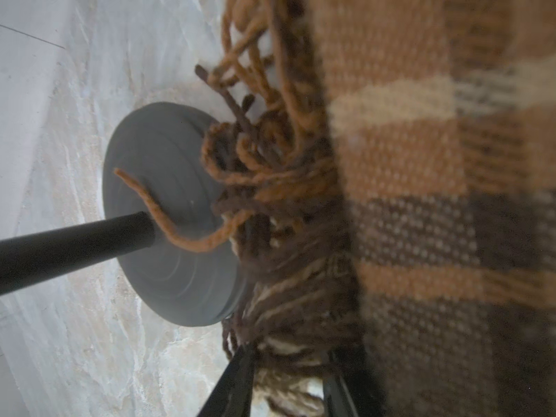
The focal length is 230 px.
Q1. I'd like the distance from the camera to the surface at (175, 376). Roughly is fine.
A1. 190mm.

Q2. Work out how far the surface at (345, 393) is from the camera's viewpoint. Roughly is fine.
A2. 64mm.

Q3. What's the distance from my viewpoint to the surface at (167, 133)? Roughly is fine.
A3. 127mm.

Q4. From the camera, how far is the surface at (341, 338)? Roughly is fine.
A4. 71mm.

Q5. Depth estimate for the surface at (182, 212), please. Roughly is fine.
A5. 123mm.

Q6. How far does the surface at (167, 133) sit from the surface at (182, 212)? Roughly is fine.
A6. 40mm.

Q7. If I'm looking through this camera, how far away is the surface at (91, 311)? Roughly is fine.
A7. 262mm.

